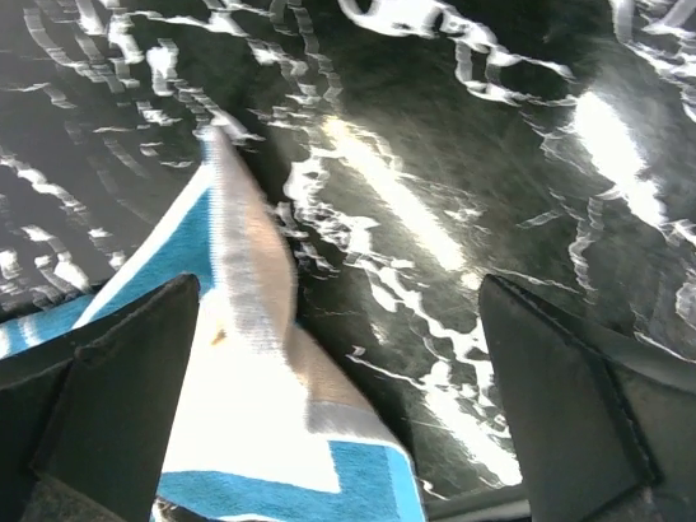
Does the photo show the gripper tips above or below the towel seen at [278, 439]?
above
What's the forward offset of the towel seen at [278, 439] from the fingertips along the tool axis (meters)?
0.019 m
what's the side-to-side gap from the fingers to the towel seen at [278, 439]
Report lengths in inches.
1.6 in left
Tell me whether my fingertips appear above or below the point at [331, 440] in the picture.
above
